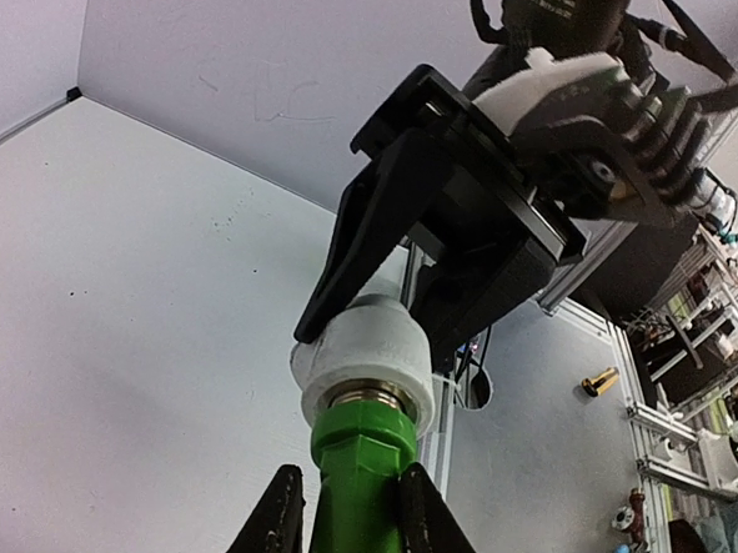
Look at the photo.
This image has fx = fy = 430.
What's the difference between how far the spot at pixel (582, 338) is and how far the spot at pixel (619, 469) is from the camera? 20.5cm
Answer this for the image: the spot at pixel (202, 471) closer to the camera than the spot at pixel (666, 201)? Answer yes or no. no
Is the camera closer to the spot at pixel (5, 224) than to the spot at pixel (706, 269)? Answer yes or no. yes
From the camera's point of view, is the spot at pixel (428, 455) more than 35cm away? Answer yes or no. yes
The spot at pixel (582, 338) and the spot at pixel (428, 455): distance? 49.5cm
